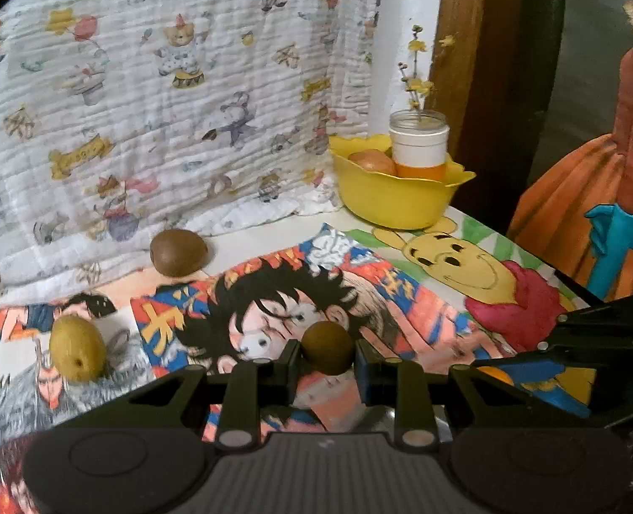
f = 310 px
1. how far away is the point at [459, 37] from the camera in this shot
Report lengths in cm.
~37.6 centimetres
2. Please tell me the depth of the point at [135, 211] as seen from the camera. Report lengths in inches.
~12.0 inches
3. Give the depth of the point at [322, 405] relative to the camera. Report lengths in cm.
~22.4 centimetres
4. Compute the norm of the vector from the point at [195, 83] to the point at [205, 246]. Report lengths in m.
~0.187 metres
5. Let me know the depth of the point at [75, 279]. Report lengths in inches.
~10.5 inches
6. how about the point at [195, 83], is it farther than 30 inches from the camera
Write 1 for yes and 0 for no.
0
